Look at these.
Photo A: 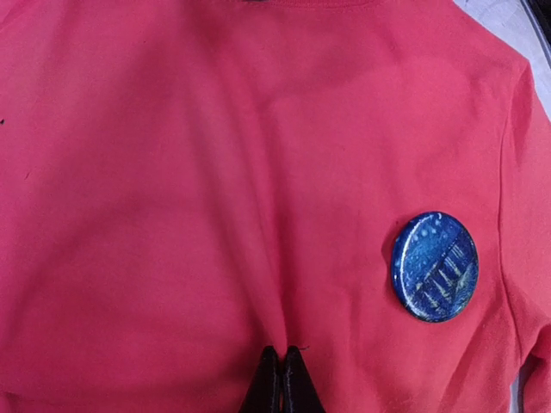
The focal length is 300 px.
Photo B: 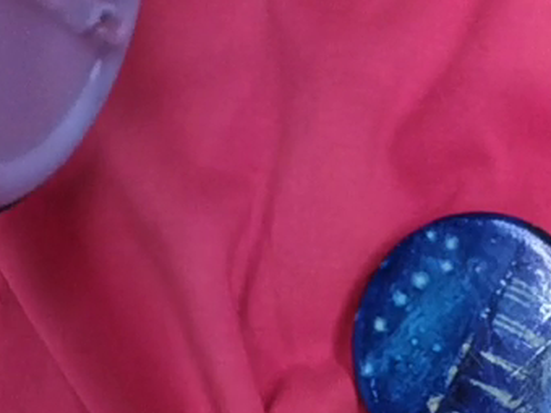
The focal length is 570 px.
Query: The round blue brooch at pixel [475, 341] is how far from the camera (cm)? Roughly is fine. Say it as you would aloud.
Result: Nine centimetres
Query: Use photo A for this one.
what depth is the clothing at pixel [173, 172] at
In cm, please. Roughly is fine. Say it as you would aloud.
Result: Eleven centimetres
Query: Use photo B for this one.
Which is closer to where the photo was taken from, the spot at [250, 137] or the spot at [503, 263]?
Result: The spot at [503, 263]
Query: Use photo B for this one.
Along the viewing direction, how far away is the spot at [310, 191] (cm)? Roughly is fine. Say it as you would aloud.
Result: Ten centimetres
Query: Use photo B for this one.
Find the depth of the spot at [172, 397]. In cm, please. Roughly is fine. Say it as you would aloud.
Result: Ten centimetres
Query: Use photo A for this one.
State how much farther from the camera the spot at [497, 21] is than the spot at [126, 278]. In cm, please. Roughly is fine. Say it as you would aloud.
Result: Eight centimetres
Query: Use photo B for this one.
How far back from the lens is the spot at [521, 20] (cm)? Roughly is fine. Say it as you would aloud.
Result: Ten centimetres
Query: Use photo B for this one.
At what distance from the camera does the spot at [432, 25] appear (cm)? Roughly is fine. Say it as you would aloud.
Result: Eleven centimetres
